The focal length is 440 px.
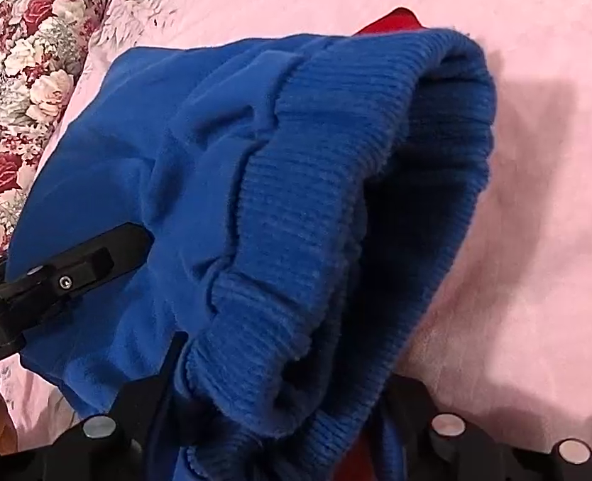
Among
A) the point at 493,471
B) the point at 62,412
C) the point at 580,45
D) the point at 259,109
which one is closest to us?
the point at 493,471

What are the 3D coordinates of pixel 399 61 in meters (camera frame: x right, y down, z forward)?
(0.020, -0.033, 0.075)

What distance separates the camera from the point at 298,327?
0.07m

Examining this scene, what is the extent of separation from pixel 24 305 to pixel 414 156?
13.4 centimetres

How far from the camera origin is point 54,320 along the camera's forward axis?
156 millimetres

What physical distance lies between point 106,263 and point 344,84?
120 mm

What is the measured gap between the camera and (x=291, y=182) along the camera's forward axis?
78 millimetres

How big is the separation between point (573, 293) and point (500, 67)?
7.8cm

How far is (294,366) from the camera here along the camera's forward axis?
8.3 cm

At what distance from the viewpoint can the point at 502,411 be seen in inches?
3.69

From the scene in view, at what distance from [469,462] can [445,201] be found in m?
0.06

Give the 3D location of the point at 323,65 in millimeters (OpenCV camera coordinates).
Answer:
(6, -35, 83)

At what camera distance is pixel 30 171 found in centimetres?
53.7

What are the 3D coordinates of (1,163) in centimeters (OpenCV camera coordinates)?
(-41.5, -10.8, 51.0)

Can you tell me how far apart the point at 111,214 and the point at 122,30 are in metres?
0.43

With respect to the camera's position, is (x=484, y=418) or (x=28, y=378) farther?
(x=28, y=378)

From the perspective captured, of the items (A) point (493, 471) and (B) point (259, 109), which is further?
(B) point (259, 109)

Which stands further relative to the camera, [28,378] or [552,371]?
[28,378]

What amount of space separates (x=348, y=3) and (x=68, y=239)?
175 millimetres

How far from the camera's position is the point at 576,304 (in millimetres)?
91

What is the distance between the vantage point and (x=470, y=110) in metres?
0.09

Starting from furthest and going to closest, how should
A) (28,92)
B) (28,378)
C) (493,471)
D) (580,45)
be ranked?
(28,92)
(28,378)
(580,45)
(493,471)

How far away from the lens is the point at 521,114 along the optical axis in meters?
0.12
